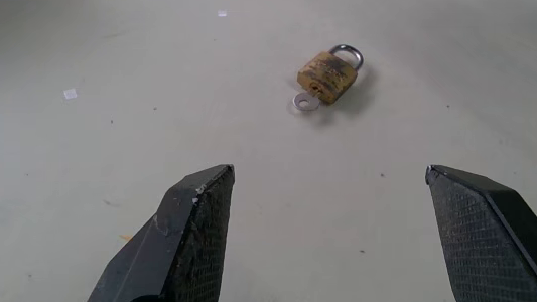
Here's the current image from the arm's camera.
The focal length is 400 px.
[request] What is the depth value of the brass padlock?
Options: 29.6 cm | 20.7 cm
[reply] 20.7 cm
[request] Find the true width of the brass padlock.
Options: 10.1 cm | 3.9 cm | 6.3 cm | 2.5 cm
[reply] 2.5 cm
